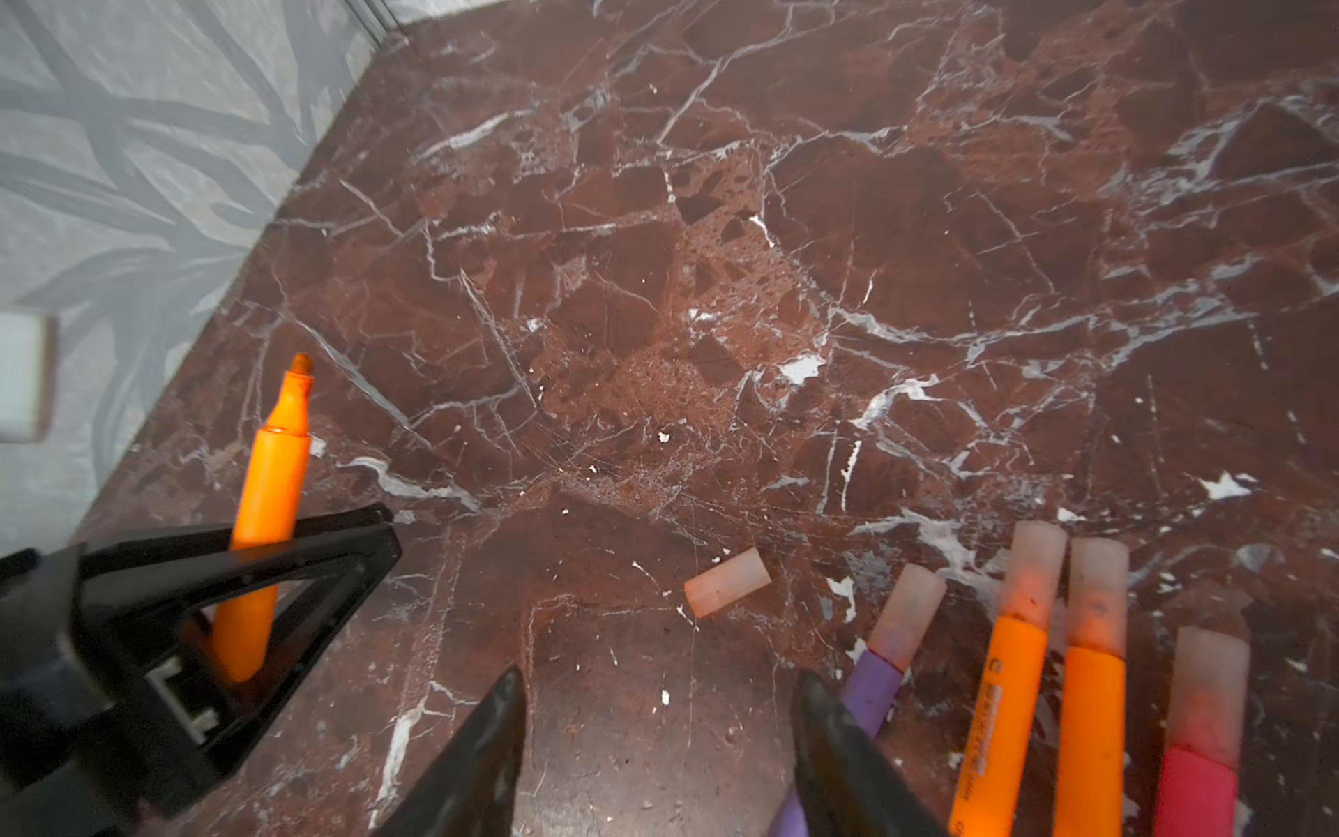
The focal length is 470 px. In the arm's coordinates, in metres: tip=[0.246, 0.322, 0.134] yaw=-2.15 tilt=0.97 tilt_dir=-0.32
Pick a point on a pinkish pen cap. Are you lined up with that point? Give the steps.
Pinkish pen cap: at (1206, 704)
Where the gripper would land if lowered straight down: (749, 678)
Offset right in the picture ≈ 0.142 m
Offset up in the picture ≈ -0.007 m
Picture right, in the arm's axes = (cos(yaw), sin(yaw)) = (cos(-2.15), sin(-2.15)) = (-0.547, -0.837)
Picture up, in the arm's axes = (-sin(yaw), cos(yaw)) = (0.837, -0.547)
Move = offset right × picture right + offset up × picture up = 0.142 × (-0.547, -0.837) + (-0.007) × (0.837, -0.547) = (-0.084, -0.115) m
Target = tip + move = (0.246, 0.322) + (-0.084, -0.115) = (0.162, 0.207) m
Distance to move = √((-0.084)² + (-0.115)²) = 0.142 m
Lined up (within 0.02 m)? 0.142 ≥ 0.02, so no
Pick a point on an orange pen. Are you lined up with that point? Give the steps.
Orange pen: at (1015, 658)
Where the gripper would land if lowered straight down: (749, 678)
Offset right in the picture ≈ 0.094 m
Offset up in the picture ≈ 0.006 m
Picture right, in the arm's axes = (cos(yaw), sin(yaw)) = (cos(-2.15), sin(-2.15)) = (-0.547, -0.837)
Picture up, in the arm's axes = (-sin(yaw), cos(yaw)) = (0.837, -0.547)
Move = offset right × picture right + offset up × picture up = 0.094 × (-0.547, -0.837) + 0.006 × (0.837, -0.547) = (-0.046, -0.082) m
Target = tip + move = (0.246, 0.322) + (-0.046, -0.082) = (0.200, 0.240) m
Distance to move = √((-0.046)² + (-0.082)²) = 0.094 m
Lined up (within 0.02 m)? 0.094 ≥ 0.02, so no
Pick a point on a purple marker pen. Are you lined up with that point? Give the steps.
Purple marker pen: at (918, 591)
Where the gripper would land if lowered straight down: (749, 678)
Offset right in the picture ≈ 0.069 m
Offset up in the picture ≈ 0.027 m
Picture right, in the arm's axes = (cos(yaw), sin(yaw)) = (cos(-2.15), sin(-2.15)) = (-0.547, -0.837)
Picture up, in the arm's axes = (-sin(yaw), cos(yaw)) = (0.837, -0.547)
Move = offset right × picture right + offset up × picture up = 0.069 × (-0.547, -0.837) + 0.027 × (0.837, -0.547) = (-0.015, -0.073) m
Target = tip + move = (0.246, 0.322) + (-0.015, -0.073) = (0.231, 0.249) m
Distance to move = √((-0.015)² + (-0.073)²) = 0.075 m
Lined up (within 0.02 m)? 0.075 ≥ 0.02, so no
